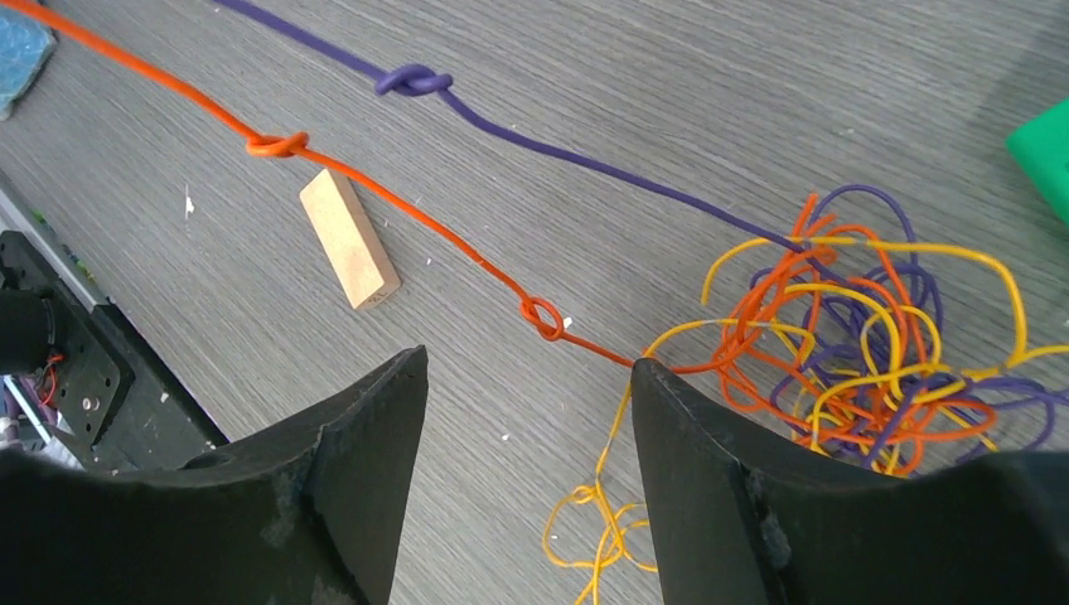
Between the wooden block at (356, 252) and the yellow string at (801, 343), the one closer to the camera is the yellow string.
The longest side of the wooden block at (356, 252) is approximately 7.7 cm.
